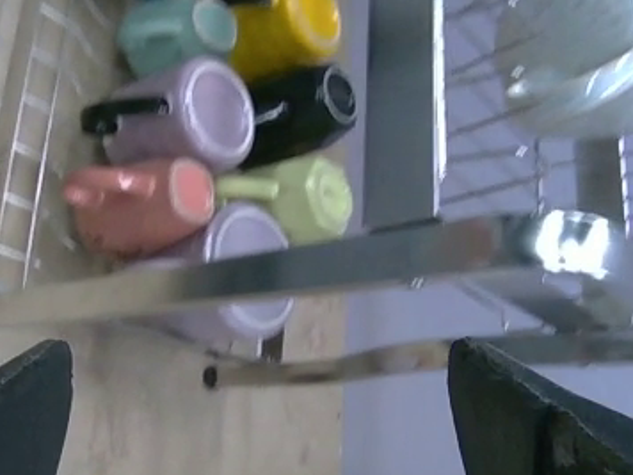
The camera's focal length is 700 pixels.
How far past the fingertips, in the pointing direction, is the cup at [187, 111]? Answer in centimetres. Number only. 31.7
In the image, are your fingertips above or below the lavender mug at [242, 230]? Below.
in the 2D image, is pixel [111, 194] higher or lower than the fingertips Higher.
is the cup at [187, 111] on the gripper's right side No.
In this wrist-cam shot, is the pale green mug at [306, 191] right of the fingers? Yes.
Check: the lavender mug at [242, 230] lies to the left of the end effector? Yes.
